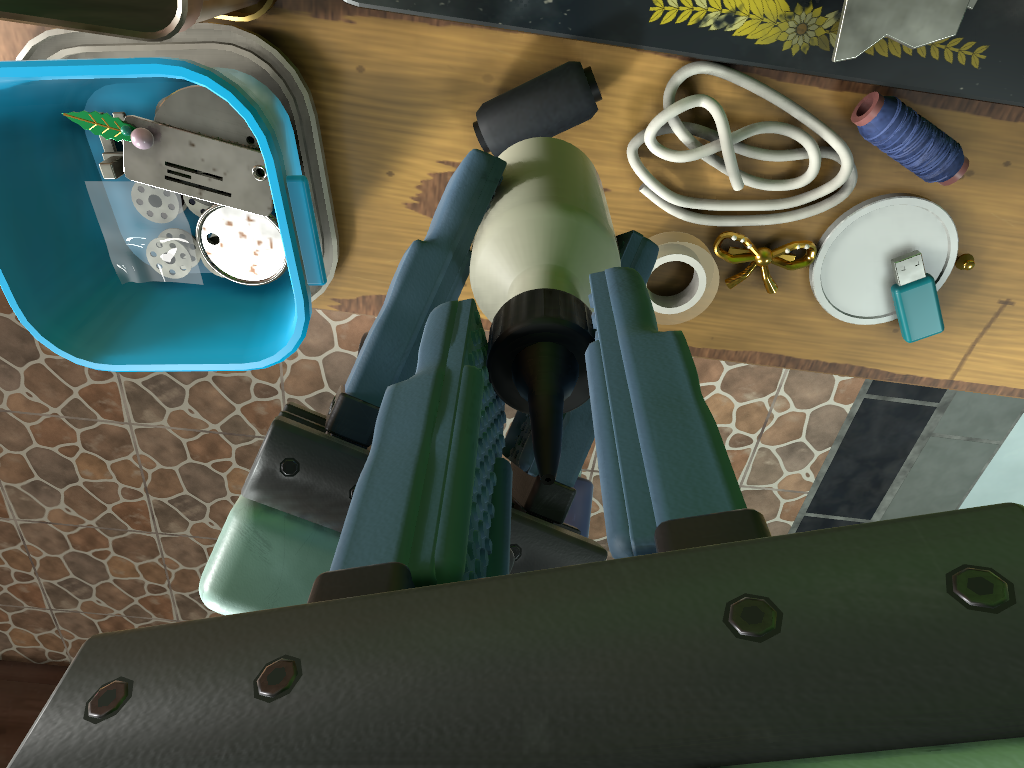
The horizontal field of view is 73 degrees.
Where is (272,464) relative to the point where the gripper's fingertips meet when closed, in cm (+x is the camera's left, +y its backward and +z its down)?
(6.5, -1.4, 2.9)

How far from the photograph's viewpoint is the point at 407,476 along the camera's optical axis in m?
0.100

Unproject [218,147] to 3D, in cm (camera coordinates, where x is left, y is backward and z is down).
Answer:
(12.1, -28.7, -9.7)

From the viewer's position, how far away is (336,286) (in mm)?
344

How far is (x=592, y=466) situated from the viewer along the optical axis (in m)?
1.398

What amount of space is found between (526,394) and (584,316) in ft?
0.069

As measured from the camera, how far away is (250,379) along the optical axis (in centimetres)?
129.9

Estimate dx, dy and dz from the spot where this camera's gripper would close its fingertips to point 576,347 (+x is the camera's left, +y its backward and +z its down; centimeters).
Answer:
(-0.6, 1.4, 0.2)

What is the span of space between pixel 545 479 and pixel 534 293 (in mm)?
46

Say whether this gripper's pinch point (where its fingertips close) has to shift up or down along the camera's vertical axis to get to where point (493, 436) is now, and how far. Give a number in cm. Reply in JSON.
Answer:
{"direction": "down", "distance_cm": 2.0}

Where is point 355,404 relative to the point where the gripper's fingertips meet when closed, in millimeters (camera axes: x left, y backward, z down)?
(47, -26, 15)

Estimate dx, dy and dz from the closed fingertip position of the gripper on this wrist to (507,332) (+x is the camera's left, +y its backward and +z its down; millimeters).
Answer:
(8, 15, -1)

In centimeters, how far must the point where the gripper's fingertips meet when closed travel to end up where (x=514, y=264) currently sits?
2.5

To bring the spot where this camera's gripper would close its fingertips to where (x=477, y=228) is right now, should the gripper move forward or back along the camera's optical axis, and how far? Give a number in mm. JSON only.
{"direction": "forward", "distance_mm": 32}

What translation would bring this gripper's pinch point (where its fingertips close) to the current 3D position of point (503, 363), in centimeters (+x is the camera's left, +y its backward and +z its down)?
(0.9, 1.1, 0.5)

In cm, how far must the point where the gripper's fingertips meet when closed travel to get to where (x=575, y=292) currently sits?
1.7

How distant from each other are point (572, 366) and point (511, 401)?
0.017 meters

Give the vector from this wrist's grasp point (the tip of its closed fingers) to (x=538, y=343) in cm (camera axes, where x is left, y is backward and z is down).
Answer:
(0.2, 1.5, 0.1)

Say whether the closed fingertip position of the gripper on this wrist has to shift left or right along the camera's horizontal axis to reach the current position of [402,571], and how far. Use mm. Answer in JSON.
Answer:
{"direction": "left", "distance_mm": 20}

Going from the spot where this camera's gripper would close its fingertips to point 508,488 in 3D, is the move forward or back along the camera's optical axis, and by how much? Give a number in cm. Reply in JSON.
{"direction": "back", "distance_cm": 2.2}
